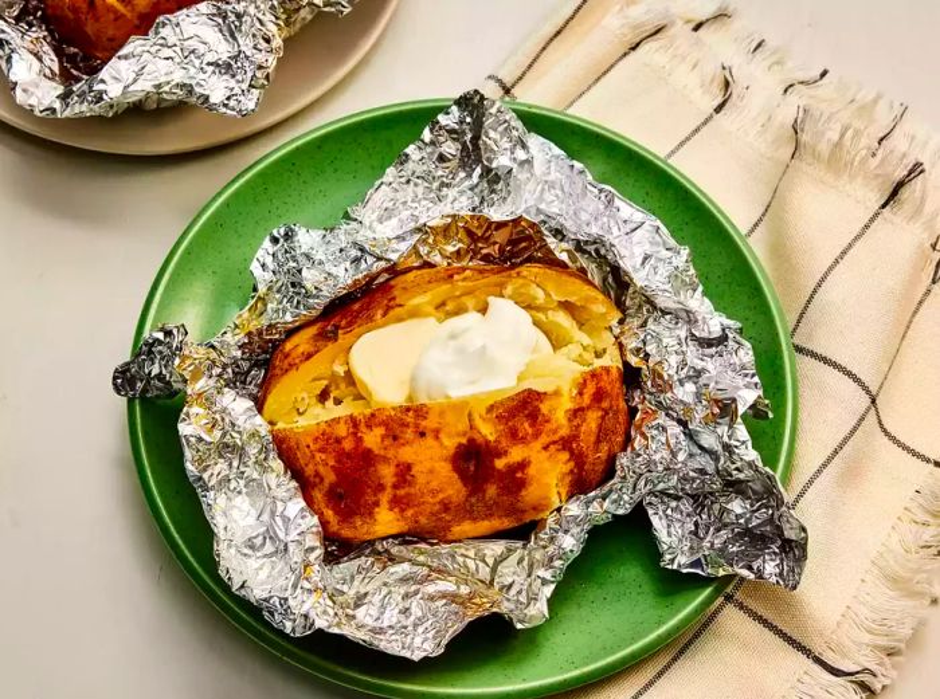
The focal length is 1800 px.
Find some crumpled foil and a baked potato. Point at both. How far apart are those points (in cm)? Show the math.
Crumpled foil: at (506, 231), depth ≈ 62.3 cm
Baked potato: at (451, 434), depth ≈ 58.5 cm
Difference across the image ≈ 7.1 cm
Depth difference = 62.3 - 58.5 = 3.8 cm
Total distance = sqrt(difference across the image^2 + depth difference^2) = sqrt(7.1^2 + 3.8^2) = 8.1 cm
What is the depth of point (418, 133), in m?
0.667
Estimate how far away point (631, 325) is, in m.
0.626
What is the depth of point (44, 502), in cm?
66.1
